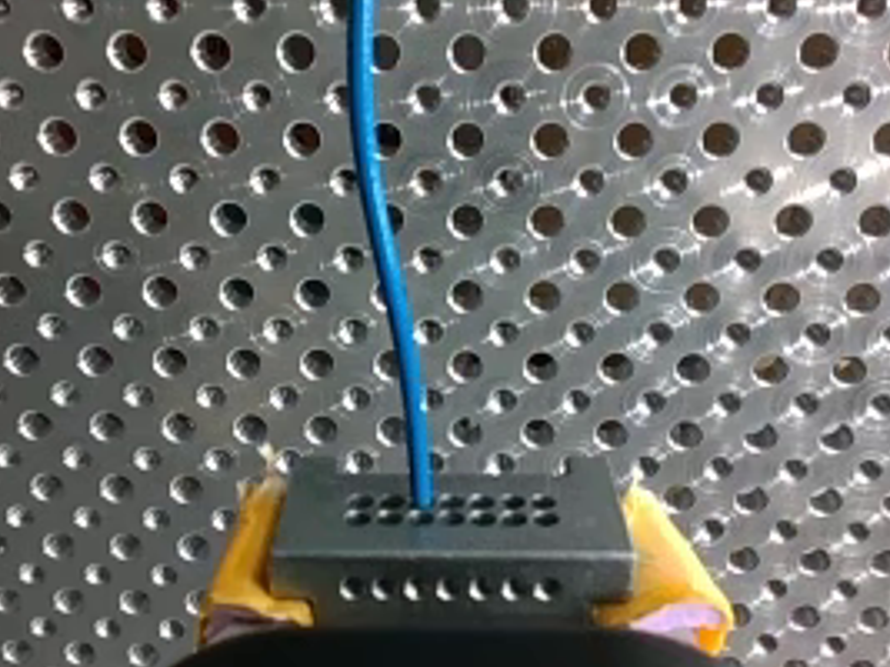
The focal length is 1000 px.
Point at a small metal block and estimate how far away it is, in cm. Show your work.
Pixel: (515, 555)
Edges: (275, 543), (631, 543)
Apparent span = 631 - 275 = 356 px
Physical span ≈ 4.0 cm
Distance from the camera = focal length * physical span / apparent span = 1000 * 4.0 / 356 = 11.2 cm
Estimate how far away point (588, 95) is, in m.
0.240
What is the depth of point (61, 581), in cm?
30.4
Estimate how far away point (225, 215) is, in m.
0.257
